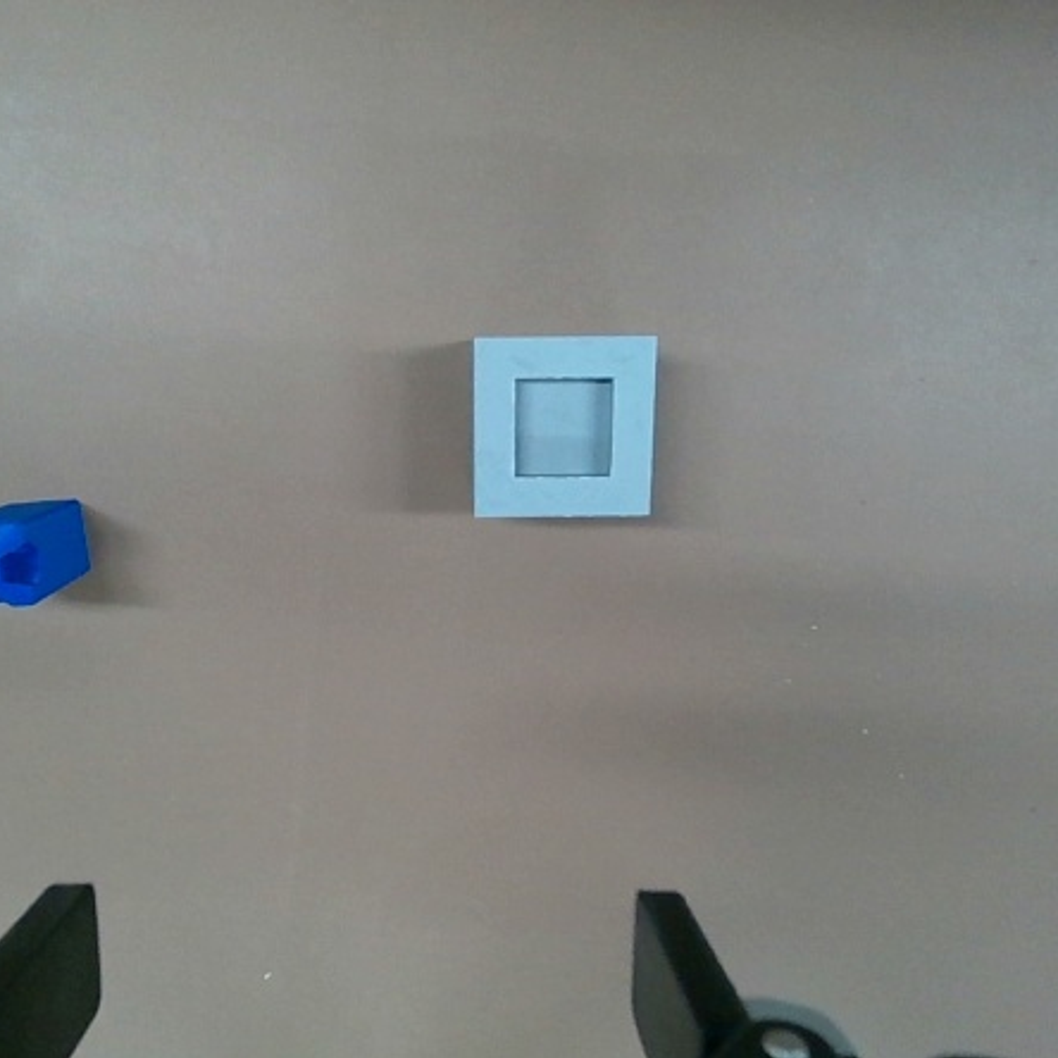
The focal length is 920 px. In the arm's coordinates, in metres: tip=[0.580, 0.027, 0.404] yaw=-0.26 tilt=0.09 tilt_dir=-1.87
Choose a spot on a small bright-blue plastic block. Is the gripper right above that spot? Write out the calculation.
Small bright-blue plastic block: at (13, 554)
Going straight down, the gripper lands at: (428, 513)
Error right in the picture: about -0.220 m
Error up in the picture: about -0.006 m
Picture right, in the arm's axes = (cos(yaw), sin(yaw)) = (cos(-0.26), sin(-0.26)) = (0.966, -0.257)
Picture up, in the arm's axes = (-sin(yaw), cos(yaw)) = (0.257, 0.966)
Move = error right * picture right + error up * picture up = -0.220 * (0.966, -0.257) + (-0.006) * (0.257, 0.966) = (-0.214, 0.051) m
Target = tip + move = (0.580, 0.027) + (-0.214, 0.051) = (0.366, 0.078) m
Distance to move = sqrt((-0.214)^2 + 0.051^2) = 0.220 m
Lined up (within 0.02 m)? 0.220 >= 0.02, so no
